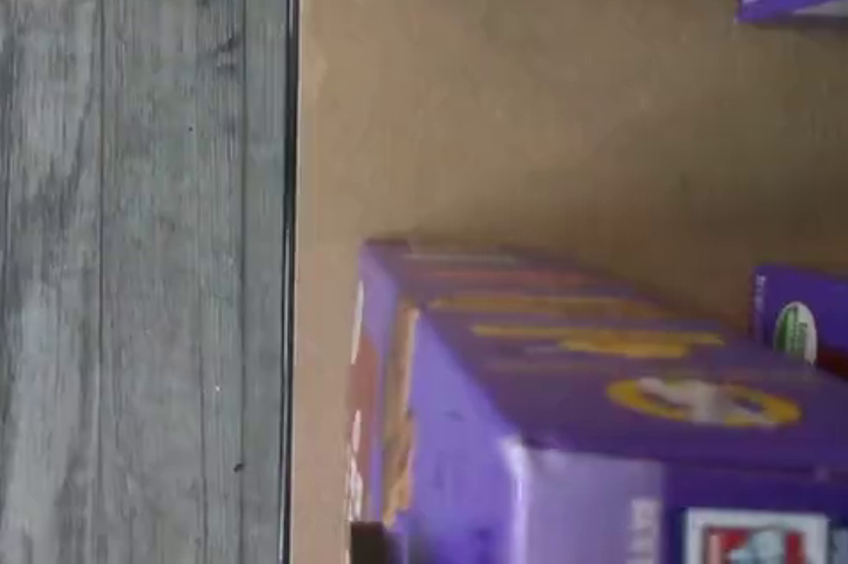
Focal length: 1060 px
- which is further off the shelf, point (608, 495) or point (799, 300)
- point (608, 495)
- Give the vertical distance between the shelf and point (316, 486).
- roughly 0.0 cm
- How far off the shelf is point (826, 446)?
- roughly 19.5 cm
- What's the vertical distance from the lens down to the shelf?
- roughly 29.5 cm
